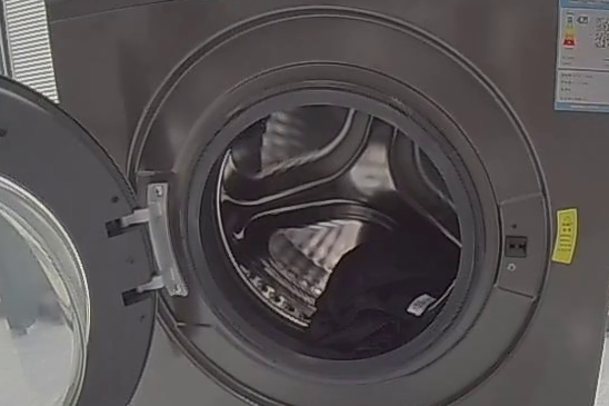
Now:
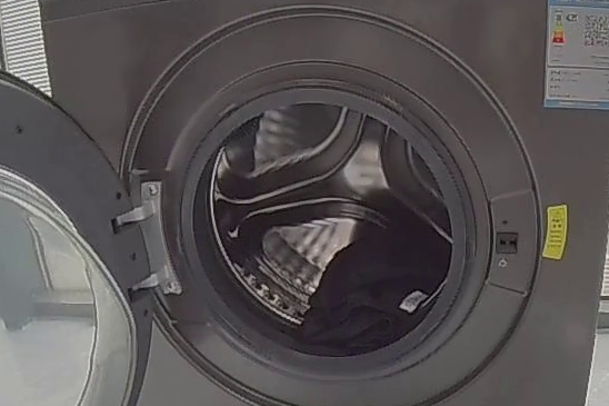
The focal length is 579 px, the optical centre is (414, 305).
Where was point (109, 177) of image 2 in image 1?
[108, 179]
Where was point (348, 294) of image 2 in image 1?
[355, 297]
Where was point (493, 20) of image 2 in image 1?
[503, 22]
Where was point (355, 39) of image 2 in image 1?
[363, 40]
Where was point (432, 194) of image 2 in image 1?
[441, 196]
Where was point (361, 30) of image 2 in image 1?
[370, 31]
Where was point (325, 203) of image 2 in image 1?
[331, 204]
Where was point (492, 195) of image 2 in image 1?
[502, 197]
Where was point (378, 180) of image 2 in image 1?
[385, 182]
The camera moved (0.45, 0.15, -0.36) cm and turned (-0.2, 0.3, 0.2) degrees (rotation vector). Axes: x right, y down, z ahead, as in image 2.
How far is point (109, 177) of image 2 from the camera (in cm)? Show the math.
Same point in image 1: (108, 179)
Lens distortion: too large to triangulate
Depth by eye ≈ 52.7 cm
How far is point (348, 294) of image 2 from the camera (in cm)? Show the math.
Same point in image 1: (355, 297)
Lens distortion: small
With the camera's turn undone = (355, 297) rotated by (0.2, -0.3, -0.2) degrees = (352, 295)
Parallax in x = 352 - 348 = 4 px, too small to triangulate
Depth by eye ≈ 66.2 cm
